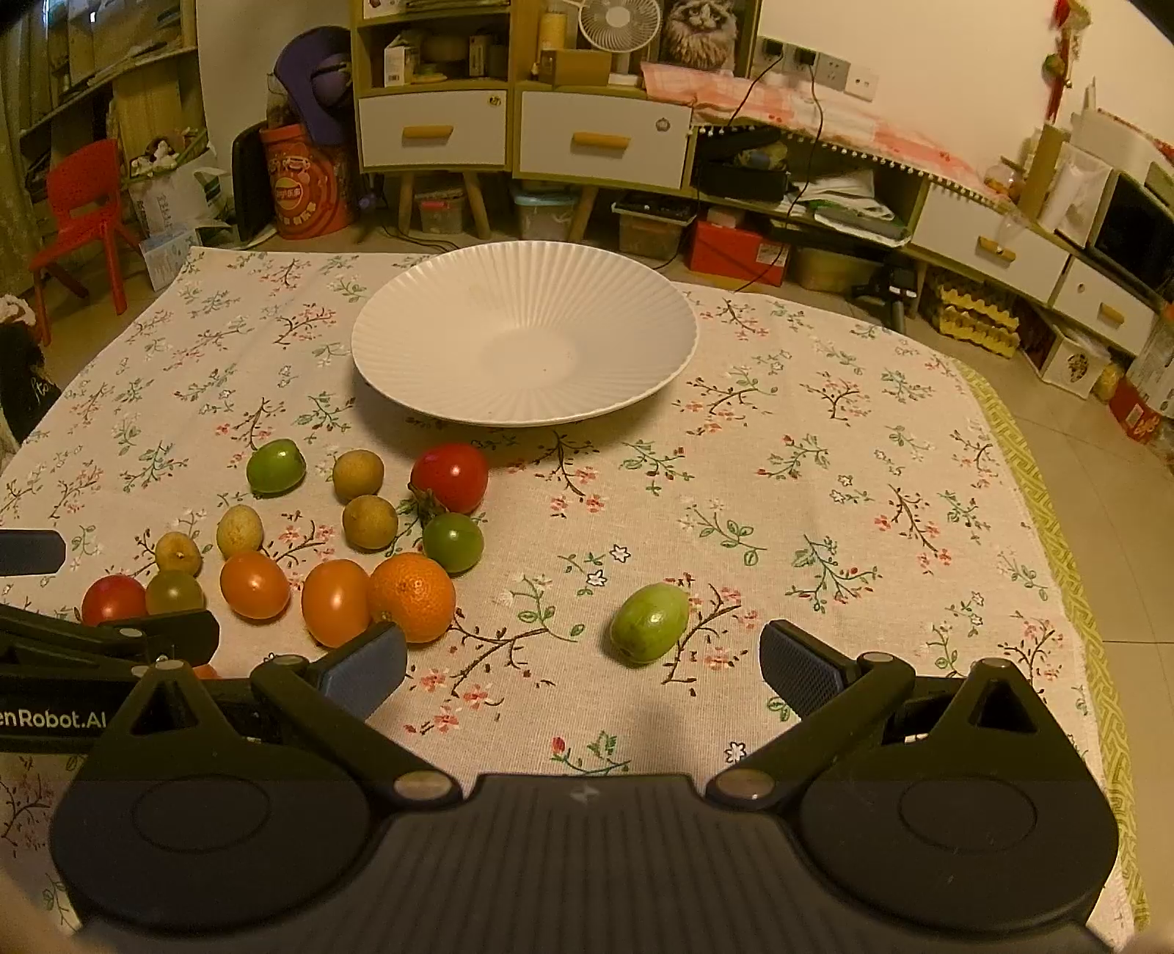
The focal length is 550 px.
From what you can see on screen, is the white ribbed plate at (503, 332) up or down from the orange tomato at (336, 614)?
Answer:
up
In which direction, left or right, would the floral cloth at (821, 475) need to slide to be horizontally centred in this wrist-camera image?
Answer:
left
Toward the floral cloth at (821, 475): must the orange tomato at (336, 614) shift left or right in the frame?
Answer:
right
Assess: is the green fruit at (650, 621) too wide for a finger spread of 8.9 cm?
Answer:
No
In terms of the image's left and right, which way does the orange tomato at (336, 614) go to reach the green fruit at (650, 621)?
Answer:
right
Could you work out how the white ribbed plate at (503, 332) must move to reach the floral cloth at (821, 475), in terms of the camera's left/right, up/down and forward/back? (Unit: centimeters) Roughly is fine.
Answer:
19 right, 10 down, 7 back
